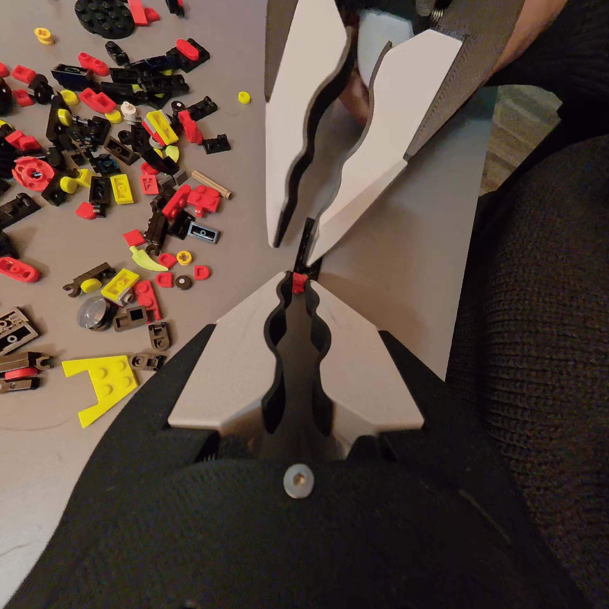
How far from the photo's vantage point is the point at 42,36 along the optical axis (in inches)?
5.89

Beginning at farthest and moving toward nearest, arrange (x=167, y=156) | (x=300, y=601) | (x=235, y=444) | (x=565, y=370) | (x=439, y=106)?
(x=167, y=156), (x=565, y=370), (x=439, y=106), (x=235, y=444), (x=300, y=601)

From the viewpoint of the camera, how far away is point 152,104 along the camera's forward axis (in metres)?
0.16

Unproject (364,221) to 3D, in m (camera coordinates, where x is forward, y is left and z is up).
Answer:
(0.185, -0.043, 0.060)

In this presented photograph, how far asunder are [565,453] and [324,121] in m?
0.25

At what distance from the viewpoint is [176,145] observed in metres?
0.16

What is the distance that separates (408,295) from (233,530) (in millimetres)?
165

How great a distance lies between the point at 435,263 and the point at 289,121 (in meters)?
0.14

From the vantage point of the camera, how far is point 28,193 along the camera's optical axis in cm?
13.2

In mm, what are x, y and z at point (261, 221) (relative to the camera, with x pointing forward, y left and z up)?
(163, 27, 52)

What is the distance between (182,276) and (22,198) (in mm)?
83

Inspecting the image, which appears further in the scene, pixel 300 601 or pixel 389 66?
pixel 389 66

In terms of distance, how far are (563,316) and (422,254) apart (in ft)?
0.28

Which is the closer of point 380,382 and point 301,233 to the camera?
point 380,382

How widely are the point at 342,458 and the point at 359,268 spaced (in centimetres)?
11.4

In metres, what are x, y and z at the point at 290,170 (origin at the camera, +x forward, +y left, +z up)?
(0.120, 0.007, 0.062)

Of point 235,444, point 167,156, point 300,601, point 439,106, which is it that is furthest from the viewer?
point 167,156

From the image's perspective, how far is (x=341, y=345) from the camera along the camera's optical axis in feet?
0.29

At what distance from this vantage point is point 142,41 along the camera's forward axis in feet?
0.56

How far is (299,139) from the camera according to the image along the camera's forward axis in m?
0.12

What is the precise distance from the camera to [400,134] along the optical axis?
0.348ft

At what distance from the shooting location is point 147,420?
0.07 metres

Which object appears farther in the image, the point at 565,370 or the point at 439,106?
the point at 565,370
